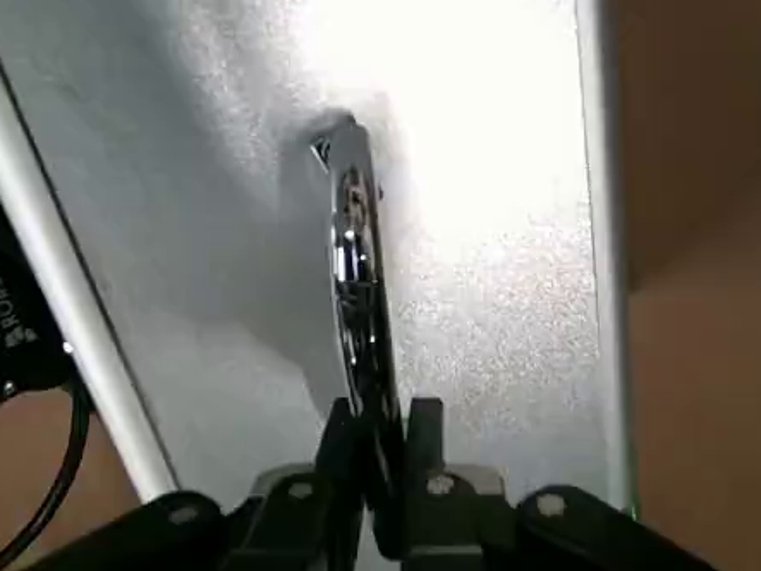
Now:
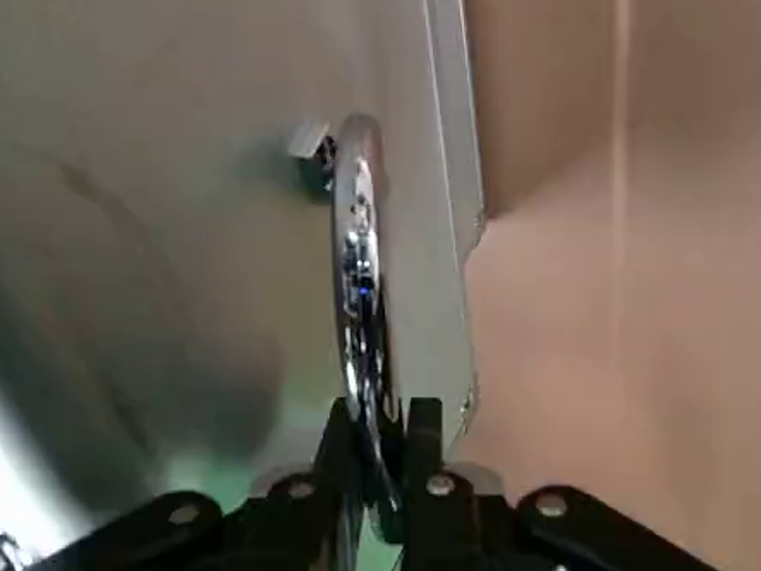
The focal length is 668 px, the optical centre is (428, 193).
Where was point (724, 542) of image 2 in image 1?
out of view
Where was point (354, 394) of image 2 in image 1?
moved
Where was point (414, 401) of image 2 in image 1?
on the gripper
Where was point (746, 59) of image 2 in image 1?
out of view
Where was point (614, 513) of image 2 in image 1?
on the gripper
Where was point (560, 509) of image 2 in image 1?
on the gripper
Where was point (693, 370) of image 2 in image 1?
out of view
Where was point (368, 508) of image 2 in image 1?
on the gripper
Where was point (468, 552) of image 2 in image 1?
on the gripper
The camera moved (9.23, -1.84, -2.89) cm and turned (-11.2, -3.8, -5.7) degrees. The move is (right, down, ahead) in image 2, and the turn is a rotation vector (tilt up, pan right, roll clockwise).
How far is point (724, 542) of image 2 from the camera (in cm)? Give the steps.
Same point in image 1: out of view, so can't triangulate
Estimated depth ≈ 49.1 cm
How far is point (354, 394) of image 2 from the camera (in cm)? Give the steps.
Same point in image 1: it moved, so can't triangulate
Estimated depth ≈ 13.3 cm
